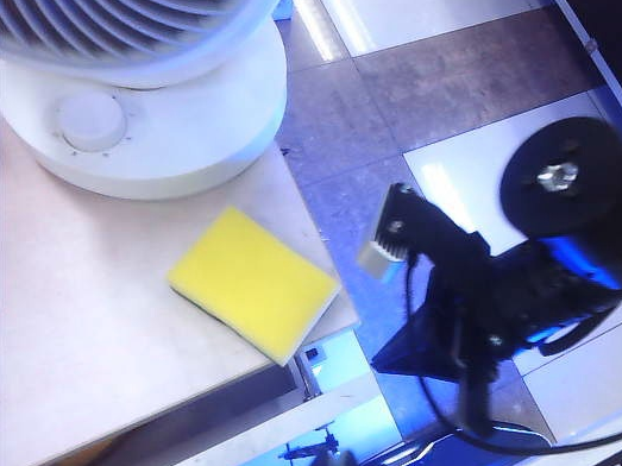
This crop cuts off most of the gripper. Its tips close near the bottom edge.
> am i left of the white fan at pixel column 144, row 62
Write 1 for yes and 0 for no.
0
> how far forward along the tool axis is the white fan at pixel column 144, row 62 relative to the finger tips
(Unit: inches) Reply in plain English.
About 8.6 inches.
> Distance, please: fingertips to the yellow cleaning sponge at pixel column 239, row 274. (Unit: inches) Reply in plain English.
11.5 inches away.
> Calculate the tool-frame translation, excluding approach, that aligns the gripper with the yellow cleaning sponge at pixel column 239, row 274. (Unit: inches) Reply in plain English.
Shift 3.8 inches left and 4.7 inches down.
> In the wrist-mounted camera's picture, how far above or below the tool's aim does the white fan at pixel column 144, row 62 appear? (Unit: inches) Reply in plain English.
Jog 1.0 inches up.
